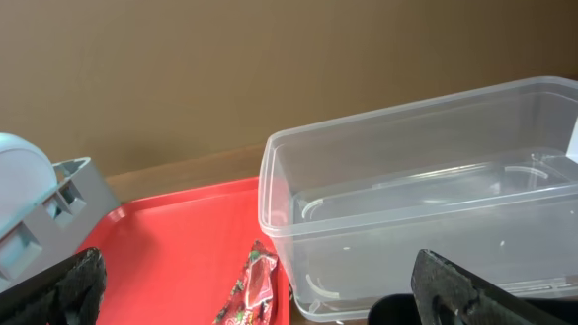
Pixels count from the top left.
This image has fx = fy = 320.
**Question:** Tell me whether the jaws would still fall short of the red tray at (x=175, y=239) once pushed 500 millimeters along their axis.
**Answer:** No.

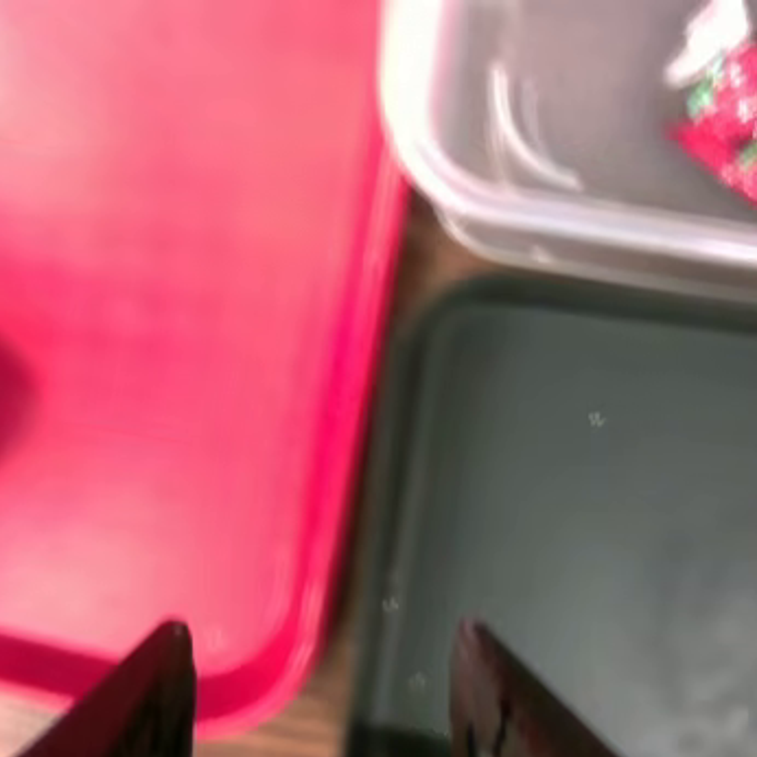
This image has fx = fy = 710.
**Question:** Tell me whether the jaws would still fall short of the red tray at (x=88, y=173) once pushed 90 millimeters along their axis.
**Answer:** Yes.

